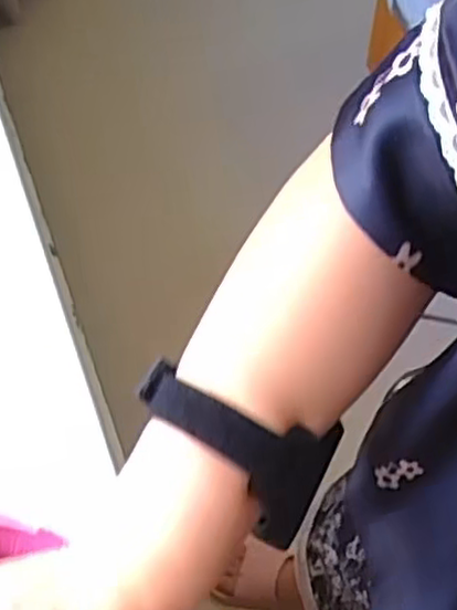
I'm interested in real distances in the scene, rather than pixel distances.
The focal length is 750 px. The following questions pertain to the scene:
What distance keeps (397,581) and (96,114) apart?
159.6 cm

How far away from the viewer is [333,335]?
0.971ft

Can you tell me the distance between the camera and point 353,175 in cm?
28.6

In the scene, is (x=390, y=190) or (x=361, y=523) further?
(x=361, y=523)

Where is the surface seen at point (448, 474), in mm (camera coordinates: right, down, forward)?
(108, 83, 356)

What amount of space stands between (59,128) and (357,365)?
5.212ft

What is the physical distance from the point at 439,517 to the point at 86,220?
1.507m

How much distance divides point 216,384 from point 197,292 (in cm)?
173.2

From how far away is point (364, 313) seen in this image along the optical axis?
0.298 metres

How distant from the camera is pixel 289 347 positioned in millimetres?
291

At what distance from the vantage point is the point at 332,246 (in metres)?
0.285

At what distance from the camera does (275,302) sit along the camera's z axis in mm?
294

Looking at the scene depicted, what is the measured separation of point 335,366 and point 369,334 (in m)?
0.019

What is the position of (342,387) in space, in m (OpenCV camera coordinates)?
(0.048, 0.035, 0.309)

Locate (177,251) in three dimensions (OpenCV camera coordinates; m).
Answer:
(-0.132, -0.132, 2.003)

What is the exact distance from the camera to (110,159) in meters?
1.856

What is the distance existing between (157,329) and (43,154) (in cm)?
49.6

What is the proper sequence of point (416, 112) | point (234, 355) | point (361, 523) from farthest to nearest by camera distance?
point (361, 523) → point (234, 355) → point (416, 112)

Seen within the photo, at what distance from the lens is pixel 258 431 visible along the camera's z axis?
0.979 ft

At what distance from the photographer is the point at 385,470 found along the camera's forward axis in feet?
1.236

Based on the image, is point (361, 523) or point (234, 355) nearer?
point (234, 355)

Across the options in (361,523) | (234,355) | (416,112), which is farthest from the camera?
(361,523)
